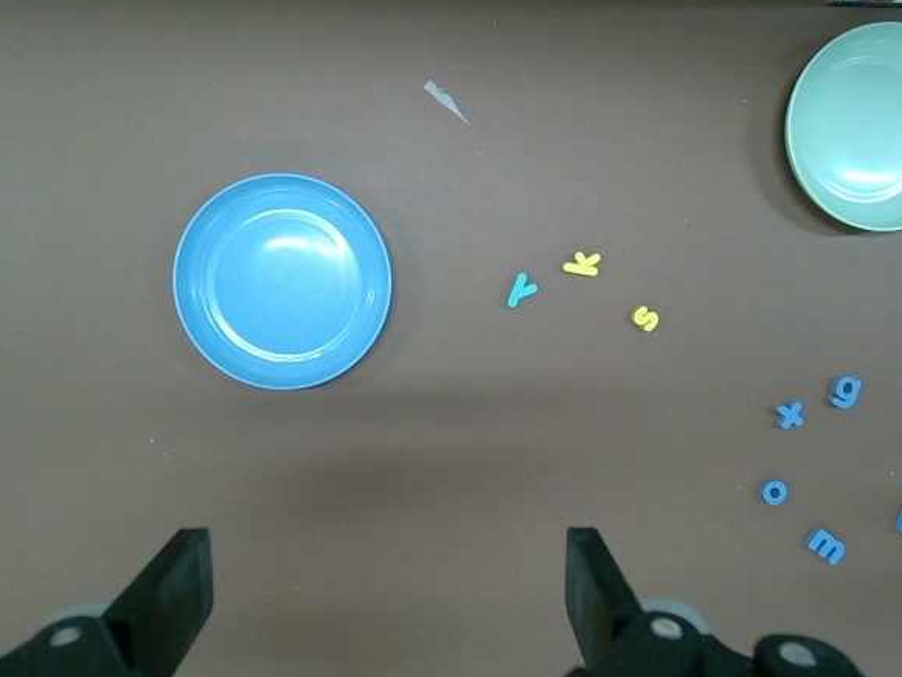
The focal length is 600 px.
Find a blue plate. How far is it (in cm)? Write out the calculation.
Position in the image: (280, 274)
Edge pixels: (174, 281), (390, 281)
Size in pixels = 390 - 174 = 216 px
Physical size ≈ 19.7 cm
Distance = focal length · physical size / size in pixels = 600 · 19.7 / 216 = 54.7 cm
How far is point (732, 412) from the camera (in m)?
0.605
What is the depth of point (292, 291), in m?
0.568
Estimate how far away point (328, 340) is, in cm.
57.0
